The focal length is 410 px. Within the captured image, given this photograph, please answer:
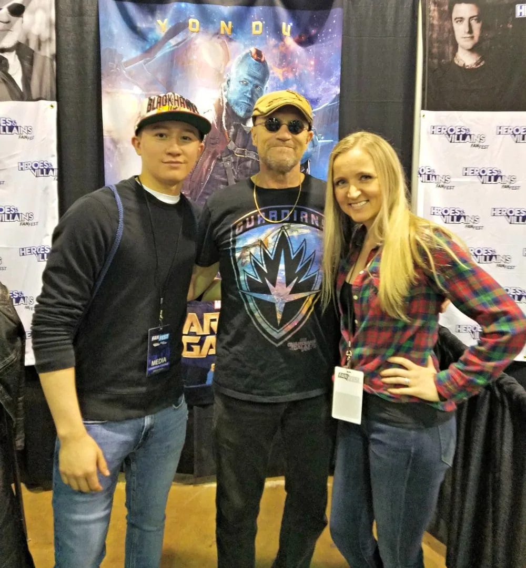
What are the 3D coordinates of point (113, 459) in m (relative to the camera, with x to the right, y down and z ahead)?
(-0.43, 0.51, 1.19)

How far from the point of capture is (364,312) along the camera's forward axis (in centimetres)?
123

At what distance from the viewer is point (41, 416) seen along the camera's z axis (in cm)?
239

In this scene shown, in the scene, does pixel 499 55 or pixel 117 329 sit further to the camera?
pixel 499 55

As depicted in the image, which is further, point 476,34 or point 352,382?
point 476,34

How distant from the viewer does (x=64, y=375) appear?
1050 mm

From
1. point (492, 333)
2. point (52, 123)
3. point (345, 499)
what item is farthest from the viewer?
point (52, 123)

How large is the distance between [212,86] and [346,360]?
1.72 metres

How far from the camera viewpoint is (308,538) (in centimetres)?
151

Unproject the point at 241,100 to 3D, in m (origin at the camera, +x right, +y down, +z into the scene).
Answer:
(-0.12, -1.02, 2.28)

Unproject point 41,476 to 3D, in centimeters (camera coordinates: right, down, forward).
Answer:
(-131, 114, 243)

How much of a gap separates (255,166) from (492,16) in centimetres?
152

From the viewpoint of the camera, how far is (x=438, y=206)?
238 centimetres

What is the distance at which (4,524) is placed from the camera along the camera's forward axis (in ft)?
3.55

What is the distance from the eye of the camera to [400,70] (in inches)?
93.1

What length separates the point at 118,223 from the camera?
1144 millimetres

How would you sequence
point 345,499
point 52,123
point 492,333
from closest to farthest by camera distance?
1. point 492,333
2. point 345,499
3. point 52,123

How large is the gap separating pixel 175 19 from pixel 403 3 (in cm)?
126

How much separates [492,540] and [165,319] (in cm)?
133

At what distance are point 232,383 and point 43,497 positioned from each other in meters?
1.74

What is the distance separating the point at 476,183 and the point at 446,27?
88 centimetres

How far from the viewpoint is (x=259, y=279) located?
4.58ft

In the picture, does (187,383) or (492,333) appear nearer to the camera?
(492,333)
